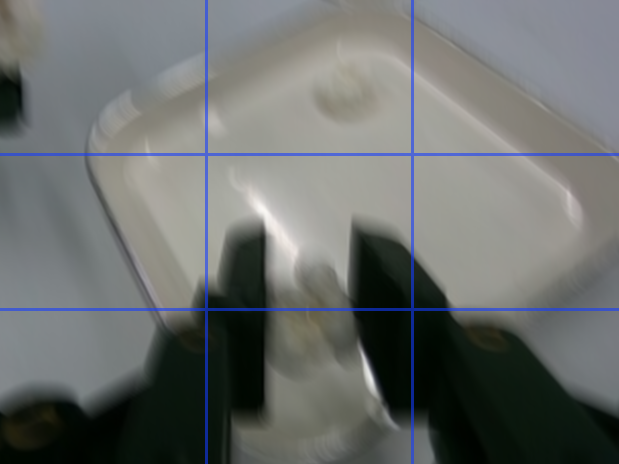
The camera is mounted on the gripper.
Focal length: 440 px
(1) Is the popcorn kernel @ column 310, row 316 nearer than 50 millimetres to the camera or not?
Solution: no
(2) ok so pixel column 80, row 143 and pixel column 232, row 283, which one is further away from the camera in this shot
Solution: pixel column 80, row 143
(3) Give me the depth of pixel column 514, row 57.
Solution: approx. 203 millimetres
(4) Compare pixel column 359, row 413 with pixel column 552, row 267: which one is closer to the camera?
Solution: pixel column 359, row 413
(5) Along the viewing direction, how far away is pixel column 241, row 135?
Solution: approx. 185 millimetres
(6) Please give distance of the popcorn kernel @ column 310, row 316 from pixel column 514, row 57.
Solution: approx. 172 millimetres
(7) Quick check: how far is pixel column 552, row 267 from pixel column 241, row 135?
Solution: approx. 124 millimetres
